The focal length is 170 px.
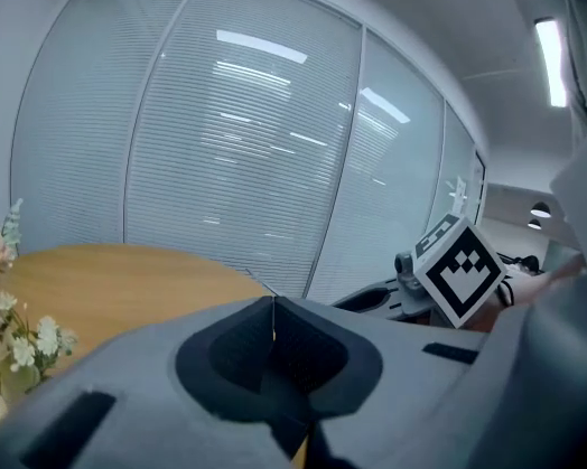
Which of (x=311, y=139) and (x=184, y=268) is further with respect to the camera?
(x=311, y=139)

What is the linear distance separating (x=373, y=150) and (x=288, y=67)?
2.224 feet

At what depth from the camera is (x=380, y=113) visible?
2.835 feet

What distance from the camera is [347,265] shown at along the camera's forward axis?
3.685ft

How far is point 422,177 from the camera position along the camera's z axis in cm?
116.1

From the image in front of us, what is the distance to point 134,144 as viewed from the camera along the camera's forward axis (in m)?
0.50

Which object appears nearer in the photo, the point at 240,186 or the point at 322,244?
the point at 240,186

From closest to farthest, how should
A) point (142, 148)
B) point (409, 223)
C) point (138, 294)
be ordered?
point (138, 294) → point (142, 148) → point (409, 223)

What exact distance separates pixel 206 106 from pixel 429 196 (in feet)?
5.69

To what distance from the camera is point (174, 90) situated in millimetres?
484

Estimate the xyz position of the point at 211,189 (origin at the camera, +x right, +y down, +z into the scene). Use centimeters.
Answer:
(-38.0, -20.5, 70.5)

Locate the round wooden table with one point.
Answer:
[115, 289]

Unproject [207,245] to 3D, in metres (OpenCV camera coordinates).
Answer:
(-0.427, 0.063, 0.784)

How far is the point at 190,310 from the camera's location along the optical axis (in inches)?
14.44

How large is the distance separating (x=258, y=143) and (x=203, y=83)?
15.72 inches

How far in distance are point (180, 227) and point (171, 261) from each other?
238 mm

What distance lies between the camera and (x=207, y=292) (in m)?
0.46

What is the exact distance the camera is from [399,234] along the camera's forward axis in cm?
122.7
